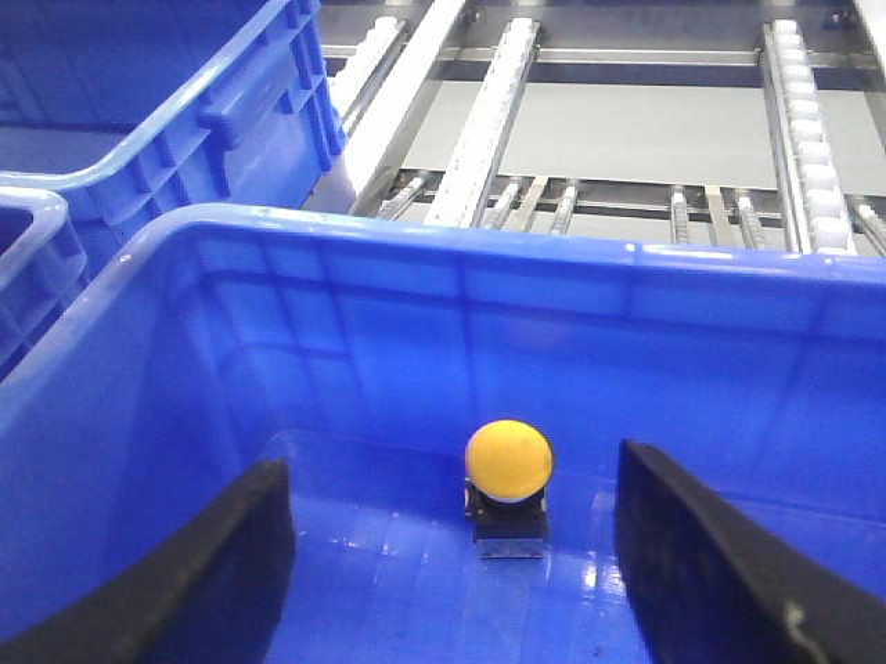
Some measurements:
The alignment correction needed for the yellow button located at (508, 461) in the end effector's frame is 0.03 metres right and 0.09 metres down.
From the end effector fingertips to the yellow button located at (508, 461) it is 0.18 metres.
